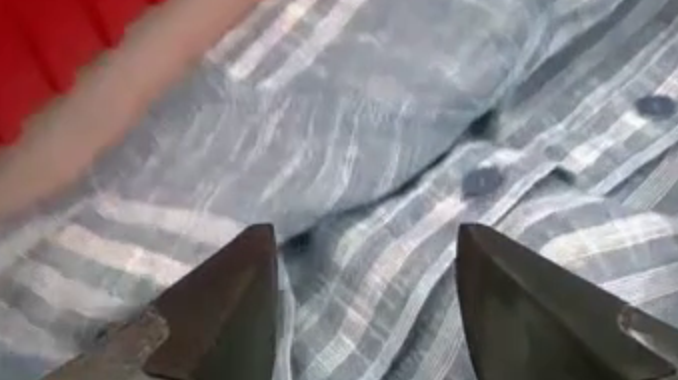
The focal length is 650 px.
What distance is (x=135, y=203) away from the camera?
0.210 m

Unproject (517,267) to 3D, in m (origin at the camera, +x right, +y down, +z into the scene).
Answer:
(0.024, 0.010, 0.089)

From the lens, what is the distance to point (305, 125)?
0.711 ft

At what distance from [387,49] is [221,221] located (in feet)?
0.270

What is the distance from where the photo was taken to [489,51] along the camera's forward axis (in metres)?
0.220

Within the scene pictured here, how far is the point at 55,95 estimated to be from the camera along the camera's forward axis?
285 millimetres

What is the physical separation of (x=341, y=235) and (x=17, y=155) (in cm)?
15.6

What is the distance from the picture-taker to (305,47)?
23.0 centimetres

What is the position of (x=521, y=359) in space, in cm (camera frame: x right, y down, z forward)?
(2.2, 2.1, 8.3)

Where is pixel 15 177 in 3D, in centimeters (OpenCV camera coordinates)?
(-13.7, -0.5, 26.7)

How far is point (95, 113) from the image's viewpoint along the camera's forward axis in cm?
28.2

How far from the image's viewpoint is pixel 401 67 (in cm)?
22.0

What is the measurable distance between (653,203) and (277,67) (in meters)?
0.138

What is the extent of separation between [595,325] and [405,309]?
0.124 m

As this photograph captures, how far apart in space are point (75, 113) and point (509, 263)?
24.3 cm

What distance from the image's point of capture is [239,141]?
217 mm

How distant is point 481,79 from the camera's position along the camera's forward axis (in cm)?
22.0
